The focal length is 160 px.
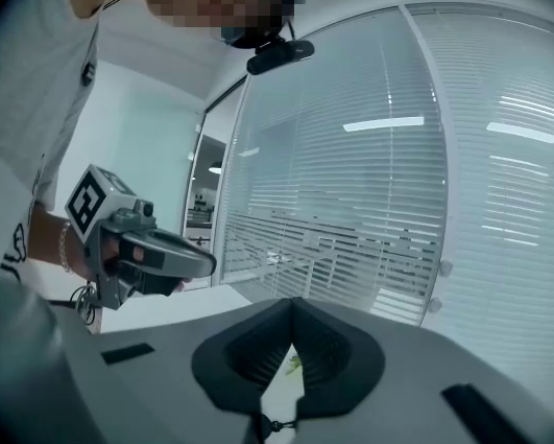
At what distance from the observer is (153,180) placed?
1440 millimetres

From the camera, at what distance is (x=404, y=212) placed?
32.1 cm

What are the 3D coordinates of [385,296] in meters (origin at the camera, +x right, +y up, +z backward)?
(0.274, -0.191, -0.330)

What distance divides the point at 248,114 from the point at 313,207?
0.73 meters

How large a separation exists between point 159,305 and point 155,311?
0.118 feet

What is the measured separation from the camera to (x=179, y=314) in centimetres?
46.1

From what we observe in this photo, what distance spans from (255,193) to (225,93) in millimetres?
1278

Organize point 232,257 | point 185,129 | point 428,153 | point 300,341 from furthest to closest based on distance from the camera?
1. point 185,129
2. point 232,257
3. point 428,153
4. point 300,341

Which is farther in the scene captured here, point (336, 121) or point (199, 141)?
point (199, 141)

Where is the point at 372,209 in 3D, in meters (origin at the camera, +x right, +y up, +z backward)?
(0.255, 0.034, -0.377)

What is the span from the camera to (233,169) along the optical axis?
856mm

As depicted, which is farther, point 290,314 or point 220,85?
point 220,85

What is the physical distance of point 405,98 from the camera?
30.6 cm

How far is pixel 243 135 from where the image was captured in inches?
32.68

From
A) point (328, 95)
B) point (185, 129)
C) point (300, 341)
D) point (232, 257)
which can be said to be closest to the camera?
point (300, 341)

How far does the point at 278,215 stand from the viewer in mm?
606

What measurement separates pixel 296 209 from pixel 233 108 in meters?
1.50

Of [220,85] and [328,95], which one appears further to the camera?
[220,85]

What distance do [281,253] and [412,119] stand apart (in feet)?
1.98

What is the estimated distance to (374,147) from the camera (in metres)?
0.38

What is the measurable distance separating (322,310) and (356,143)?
48.7cm

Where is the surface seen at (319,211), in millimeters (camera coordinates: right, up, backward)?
(135, 33, -487)

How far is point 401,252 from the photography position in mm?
319
